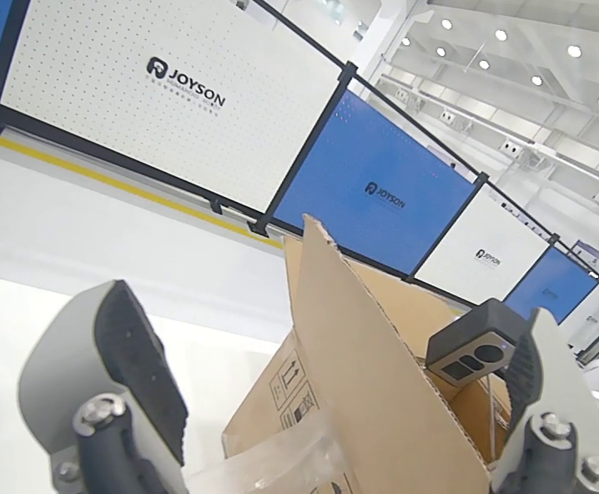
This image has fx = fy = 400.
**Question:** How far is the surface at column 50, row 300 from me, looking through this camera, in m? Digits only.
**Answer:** 0.464

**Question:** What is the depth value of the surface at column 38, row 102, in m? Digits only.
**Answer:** 2.015

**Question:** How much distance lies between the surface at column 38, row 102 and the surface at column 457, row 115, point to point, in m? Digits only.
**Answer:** 8.915

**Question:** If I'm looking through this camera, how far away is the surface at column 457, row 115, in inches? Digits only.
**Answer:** 359.8

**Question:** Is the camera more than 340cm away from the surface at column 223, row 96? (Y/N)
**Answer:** N.

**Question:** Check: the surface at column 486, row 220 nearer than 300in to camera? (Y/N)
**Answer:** Y.

